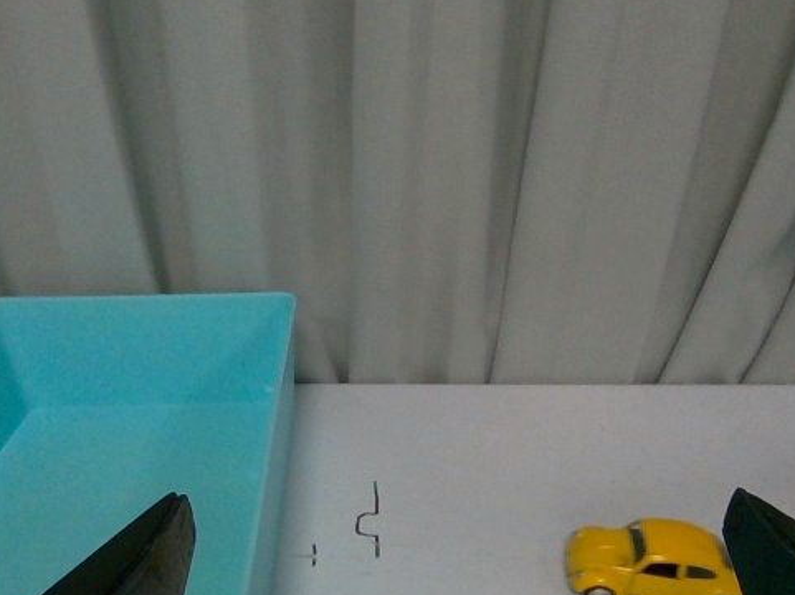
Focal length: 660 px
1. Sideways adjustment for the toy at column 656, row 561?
right by 14.6 cm
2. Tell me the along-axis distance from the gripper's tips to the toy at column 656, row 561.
approximately 19.2 cm
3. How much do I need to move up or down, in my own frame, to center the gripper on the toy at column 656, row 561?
down by 22.0 cm
